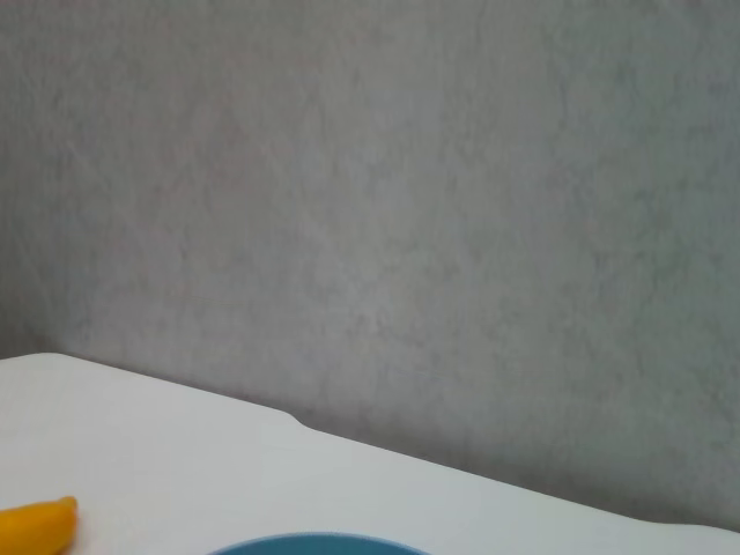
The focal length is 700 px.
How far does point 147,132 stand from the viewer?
834mm

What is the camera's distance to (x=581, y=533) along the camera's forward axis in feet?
1.739

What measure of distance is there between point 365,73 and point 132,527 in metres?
0.441

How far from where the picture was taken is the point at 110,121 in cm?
86.3

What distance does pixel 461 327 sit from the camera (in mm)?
654

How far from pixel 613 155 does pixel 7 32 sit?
81.4 cm

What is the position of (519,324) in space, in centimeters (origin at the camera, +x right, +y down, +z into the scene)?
(12.6, 4.0, 62.5)

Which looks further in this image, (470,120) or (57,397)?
(57,397)

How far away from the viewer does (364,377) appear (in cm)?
71.6

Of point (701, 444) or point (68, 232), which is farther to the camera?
point (68, 232)

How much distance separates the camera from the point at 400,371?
69.3cm

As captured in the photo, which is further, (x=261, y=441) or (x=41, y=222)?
(x=41, y=222)

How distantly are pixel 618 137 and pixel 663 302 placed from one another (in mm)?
137

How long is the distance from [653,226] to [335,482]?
1.095 feet

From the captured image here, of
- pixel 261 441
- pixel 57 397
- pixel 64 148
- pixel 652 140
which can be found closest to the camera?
pixel 652 140

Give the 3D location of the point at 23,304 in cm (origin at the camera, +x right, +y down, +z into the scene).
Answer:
(-50.3, 3.6, 100.4)

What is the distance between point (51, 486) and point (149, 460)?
0.084 meters

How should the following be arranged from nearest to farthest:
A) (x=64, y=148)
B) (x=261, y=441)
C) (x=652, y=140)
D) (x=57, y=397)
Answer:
(x=652, y=140) < (x=261, y=441) < (x=57, y=397) < (x=64, y=148)

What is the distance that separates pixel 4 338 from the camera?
103.8cm

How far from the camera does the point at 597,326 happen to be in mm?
591

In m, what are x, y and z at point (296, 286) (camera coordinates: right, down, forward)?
(-0.087, 0.008, 0.751)

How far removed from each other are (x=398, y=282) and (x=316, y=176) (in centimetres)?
14.1

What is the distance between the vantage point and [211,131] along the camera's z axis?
78.3cm
